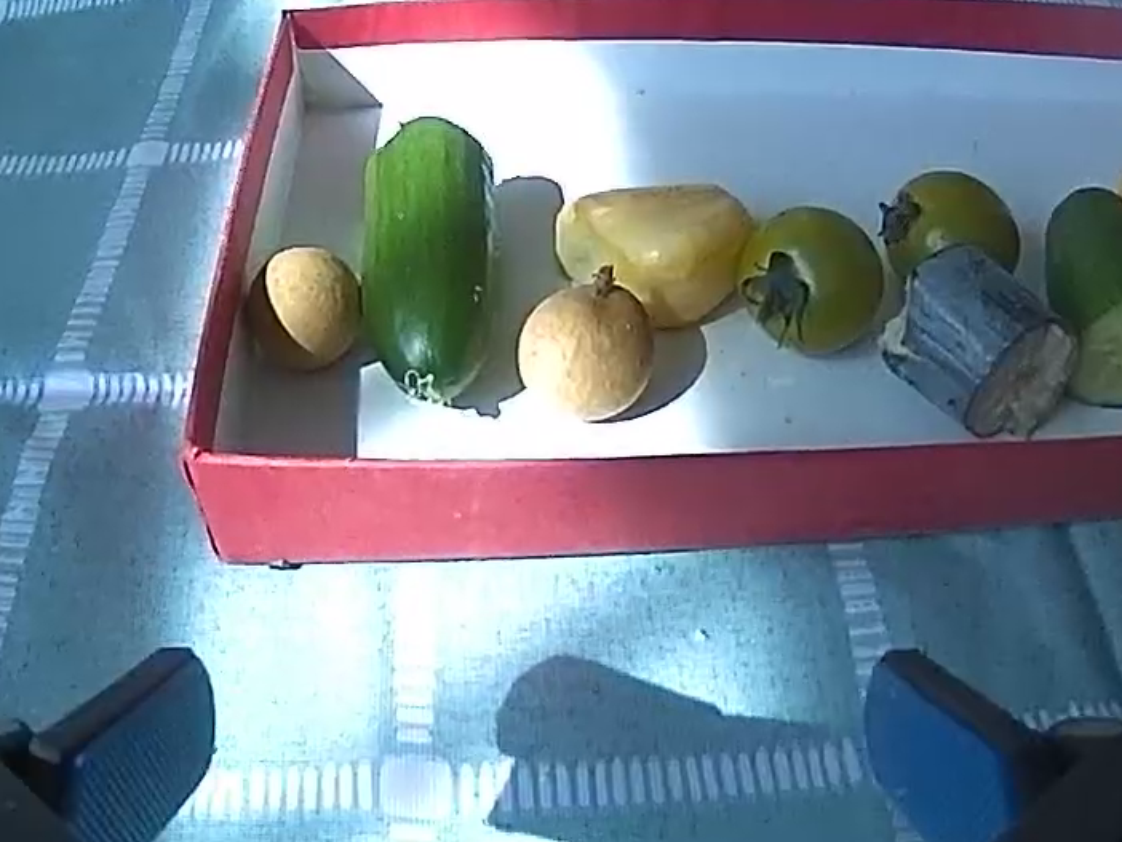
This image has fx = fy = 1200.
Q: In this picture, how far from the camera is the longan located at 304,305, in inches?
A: 10.3in
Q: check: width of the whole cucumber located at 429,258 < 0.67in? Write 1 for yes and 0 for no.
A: 0
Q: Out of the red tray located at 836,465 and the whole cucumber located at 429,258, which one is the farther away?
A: the whole cucumber
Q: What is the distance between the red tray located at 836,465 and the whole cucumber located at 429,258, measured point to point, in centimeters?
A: 10.0cm
